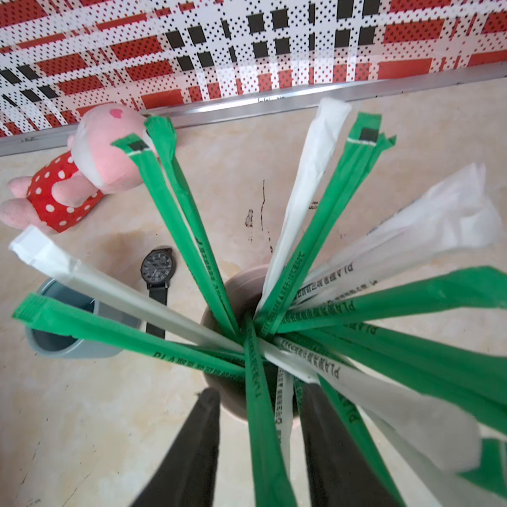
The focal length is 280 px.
Q1. How far laterally do the gripper fingers have to travel to be aligned with the plush toy at (69, 189)?
Options: 21.1 cm to the right | 21.1 cm to the left
A1. 21.1 cm to the left

Q2. What offset, measured in the gripper's frame, separates the fingertips from the straws at (398, 303)?
Options: 6.0 cm to the right, 1.4 cm up, 3.8 cm forward | 6.0 cm to the left, 1.4 cm up, 3.8 cm forward
A2. 6.0 cm to the right, 1.4 cm up, 3.8 cm forward

Q3. Does the watch at (158, 267) sit on the left-hand side of the gripper in this picture?
Options: No | Yes
A3. Yes

Q4. Distance the end effector must still advance to draw level with the watch at (158, 267)?
Options: 100.8 cm | 22.8 cm | 47.9 cm
A4. 22.8 cm

Q5. What forward advance puts the fingertips level with the plush toy at (69, 189)?
Options: 6.9 cm | 24.5 cm | 3.7 cm | 13.0 cm
A5. 24.5 cm

